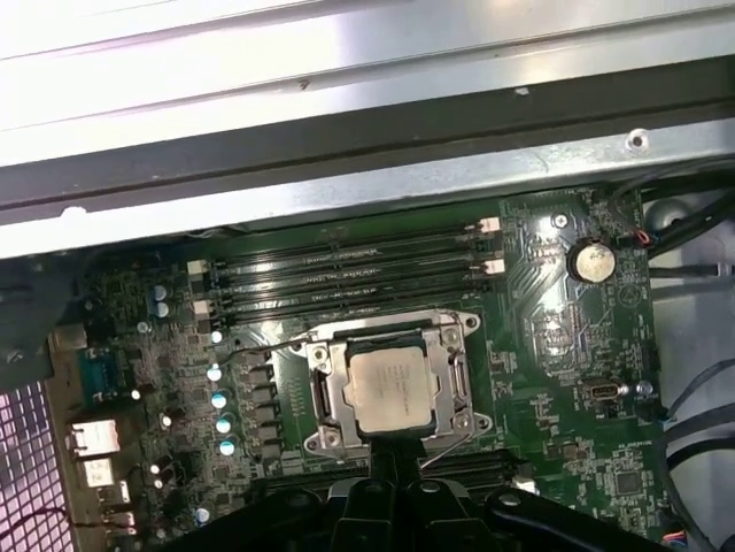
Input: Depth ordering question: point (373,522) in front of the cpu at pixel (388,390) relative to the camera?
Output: yep
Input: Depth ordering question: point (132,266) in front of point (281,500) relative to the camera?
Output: nope
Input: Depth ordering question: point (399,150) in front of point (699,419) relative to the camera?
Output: yep
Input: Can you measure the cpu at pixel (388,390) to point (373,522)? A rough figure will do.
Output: 146 millimeters
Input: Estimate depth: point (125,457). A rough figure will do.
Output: 241 millimeters
